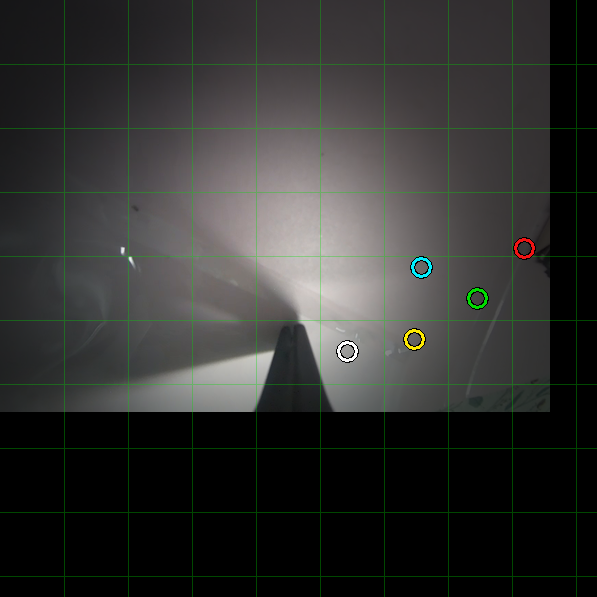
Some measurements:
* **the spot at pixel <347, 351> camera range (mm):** 106
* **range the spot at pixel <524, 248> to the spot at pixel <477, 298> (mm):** 34
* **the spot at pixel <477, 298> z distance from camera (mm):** 117
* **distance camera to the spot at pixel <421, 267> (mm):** 97
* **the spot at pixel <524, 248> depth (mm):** 112
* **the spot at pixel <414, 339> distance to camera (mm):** 115
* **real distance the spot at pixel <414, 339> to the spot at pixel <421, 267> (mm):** 44
